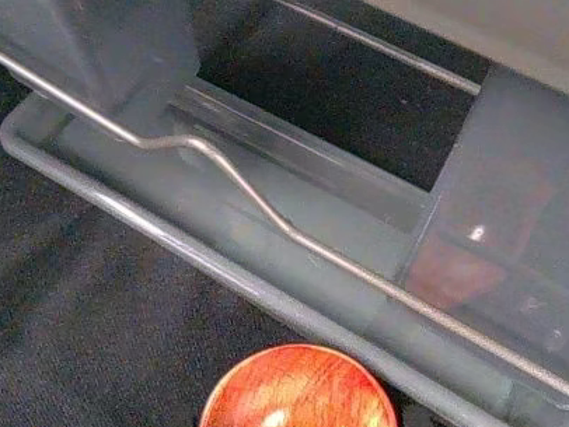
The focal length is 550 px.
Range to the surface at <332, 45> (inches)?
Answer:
The range from the camera to the surface at <332, 45> is 10.4 in.
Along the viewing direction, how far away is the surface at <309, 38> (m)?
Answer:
Relative to the camera, the surface at <309, 38> sits at a depth of 0.266 m.
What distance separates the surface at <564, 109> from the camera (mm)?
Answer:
The distance between the lens and the surface at <564, 109> is 72 mm.
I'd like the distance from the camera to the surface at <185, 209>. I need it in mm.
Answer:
In camera coordinates, the surface at <185, 209> has a depth of 216 mm.
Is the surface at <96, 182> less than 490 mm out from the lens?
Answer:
Yes.
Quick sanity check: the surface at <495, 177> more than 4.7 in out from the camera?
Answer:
No.
